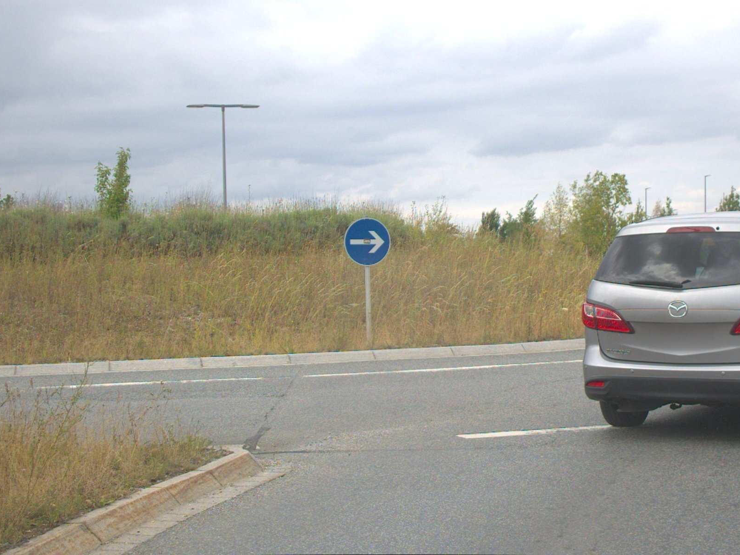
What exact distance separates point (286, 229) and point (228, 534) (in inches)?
712

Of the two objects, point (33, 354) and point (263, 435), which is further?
point (33, 354)

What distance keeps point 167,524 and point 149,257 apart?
50.2 ft

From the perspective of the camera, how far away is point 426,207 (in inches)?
1250

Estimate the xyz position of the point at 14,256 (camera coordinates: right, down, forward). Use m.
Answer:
(-5.39, -0.32, 24.02)

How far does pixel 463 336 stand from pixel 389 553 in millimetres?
11866

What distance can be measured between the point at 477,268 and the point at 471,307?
14.3 ft

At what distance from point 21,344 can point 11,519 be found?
451 inches

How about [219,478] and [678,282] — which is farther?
[678,282]

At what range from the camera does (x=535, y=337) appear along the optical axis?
19775 mm

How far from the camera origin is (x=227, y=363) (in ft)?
57.6

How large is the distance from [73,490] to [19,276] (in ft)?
46.6

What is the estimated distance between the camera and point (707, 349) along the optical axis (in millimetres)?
10706

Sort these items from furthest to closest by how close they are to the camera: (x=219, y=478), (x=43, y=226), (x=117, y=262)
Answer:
(x=43, y=226), (x=117, y=262), (x=219, y=478)

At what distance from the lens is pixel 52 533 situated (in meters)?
7.78

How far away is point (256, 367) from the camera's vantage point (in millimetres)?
17452

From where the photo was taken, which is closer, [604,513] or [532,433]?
[604,513]

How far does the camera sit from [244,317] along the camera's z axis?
21029 mm

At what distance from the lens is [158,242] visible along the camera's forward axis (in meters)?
25.0

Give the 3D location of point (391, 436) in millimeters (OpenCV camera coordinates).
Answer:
(157, 1168, 11693)

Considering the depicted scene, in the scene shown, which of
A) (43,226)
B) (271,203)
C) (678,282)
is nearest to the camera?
(678,282)

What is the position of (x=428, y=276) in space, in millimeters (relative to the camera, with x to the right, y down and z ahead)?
(866, -10, 23438)

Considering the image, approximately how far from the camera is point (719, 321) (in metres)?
10.5
